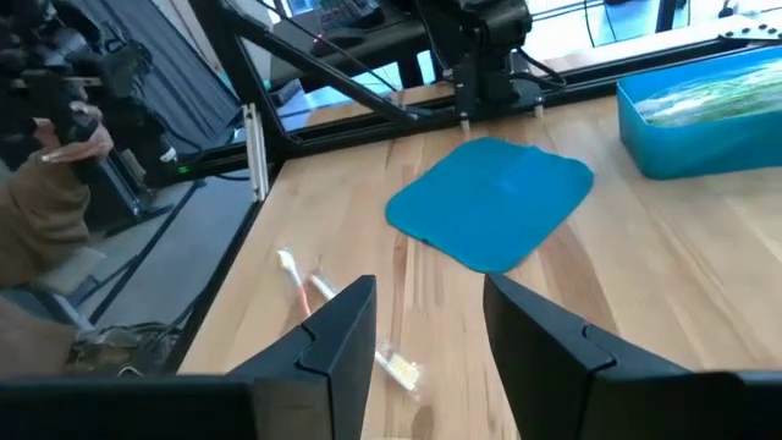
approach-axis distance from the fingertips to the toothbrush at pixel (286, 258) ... 0.314 meters.
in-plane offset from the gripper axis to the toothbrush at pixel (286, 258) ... 0.141 meters to the left, 0.145 meters down.
